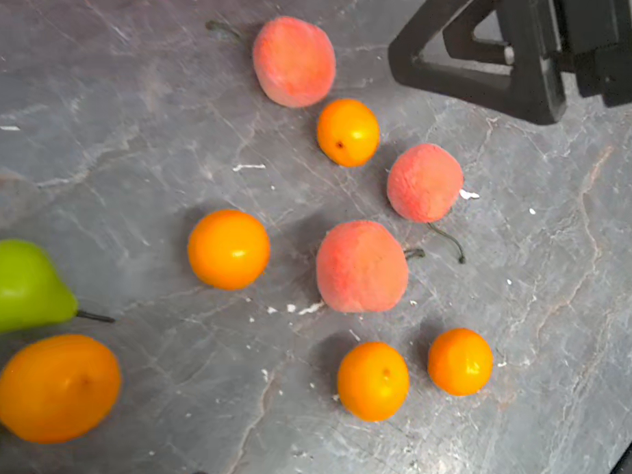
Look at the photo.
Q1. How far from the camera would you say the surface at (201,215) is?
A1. Roughly 23.4 cm.

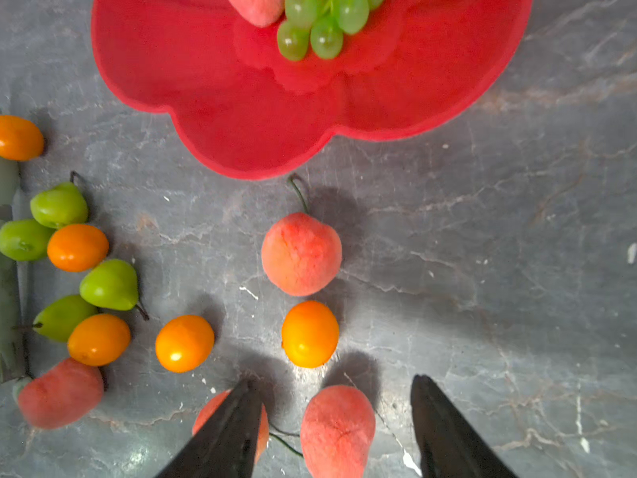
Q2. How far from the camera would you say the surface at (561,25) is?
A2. Roughly 12.6 cm.

